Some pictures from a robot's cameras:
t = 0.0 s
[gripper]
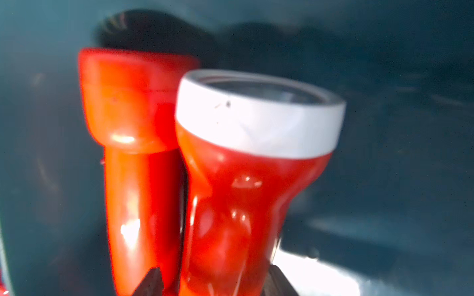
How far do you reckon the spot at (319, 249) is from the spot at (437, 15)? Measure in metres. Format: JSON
{"estimate_m": 0.082}
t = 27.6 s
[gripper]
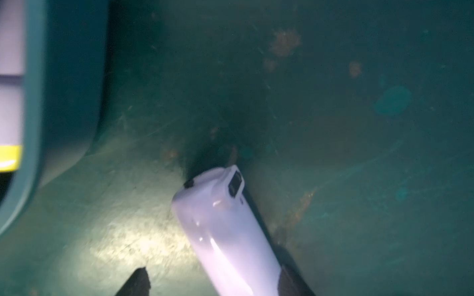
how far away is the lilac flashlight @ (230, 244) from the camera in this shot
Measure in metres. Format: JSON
{"estimate_m": 0.108}
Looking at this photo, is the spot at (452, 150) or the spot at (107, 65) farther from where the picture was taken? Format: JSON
{"estimate": "spot at (452, 150)"}
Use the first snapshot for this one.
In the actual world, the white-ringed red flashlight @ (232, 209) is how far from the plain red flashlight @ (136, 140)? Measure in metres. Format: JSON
{"estimate_m": 0.037}
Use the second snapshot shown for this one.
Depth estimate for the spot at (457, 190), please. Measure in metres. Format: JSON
{"estimate_m": 0.160}
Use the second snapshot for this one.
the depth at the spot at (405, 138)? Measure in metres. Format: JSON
{"estimate_m": 0.149}
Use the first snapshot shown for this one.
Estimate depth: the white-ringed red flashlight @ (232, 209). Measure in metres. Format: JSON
{"estimate_m": 0.067}
